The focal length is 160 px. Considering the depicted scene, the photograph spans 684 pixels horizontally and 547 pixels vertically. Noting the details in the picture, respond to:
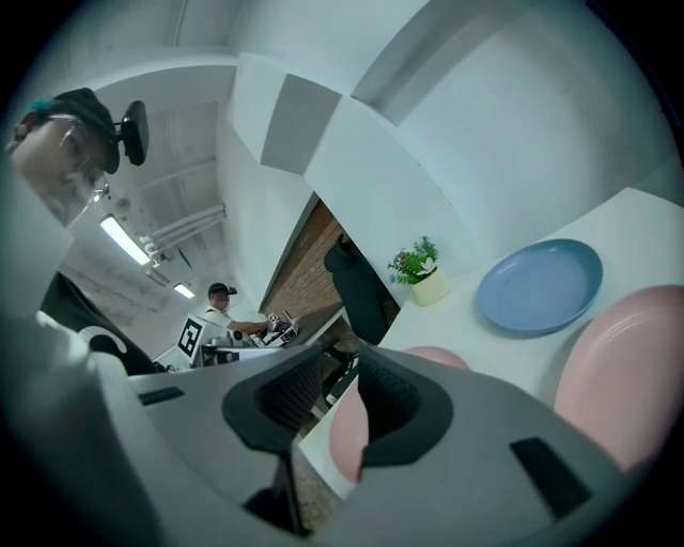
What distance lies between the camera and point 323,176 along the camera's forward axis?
645 millimetres

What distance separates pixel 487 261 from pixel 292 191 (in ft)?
3.392

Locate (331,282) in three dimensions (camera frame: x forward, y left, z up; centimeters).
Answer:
(138.7, 7.2, -10.7)

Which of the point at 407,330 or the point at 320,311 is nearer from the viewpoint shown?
the point at 407,330

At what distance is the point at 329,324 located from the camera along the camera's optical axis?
1264mm

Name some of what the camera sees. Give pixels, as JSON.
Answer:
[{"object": "blue plate", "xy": [541, 286]}]

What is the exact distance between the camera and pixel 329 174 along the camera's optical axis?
2.030 ft

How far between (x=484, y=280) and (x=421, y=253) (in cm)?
20.1

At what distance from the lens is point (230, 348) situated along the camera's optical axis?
18.6 centimetres

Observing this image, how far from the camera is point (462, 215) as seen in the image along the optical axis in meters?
0.390

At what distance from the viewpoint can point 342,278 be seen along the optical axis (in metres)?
1.014

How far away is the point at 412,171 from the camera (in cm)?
41.9

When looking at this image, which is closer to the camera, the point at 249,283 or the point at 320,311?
the point at 320,311

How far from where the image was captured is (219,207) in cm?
199.8

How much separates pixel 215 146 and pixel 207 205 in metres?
1.024

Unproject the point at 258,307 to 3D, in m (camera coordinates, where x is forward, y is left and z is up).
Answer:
(3.880, 2.131, -0.961)

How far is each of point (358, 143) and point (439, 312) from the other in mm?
594

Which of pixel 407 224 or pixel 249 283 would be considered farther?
pixel 249 283
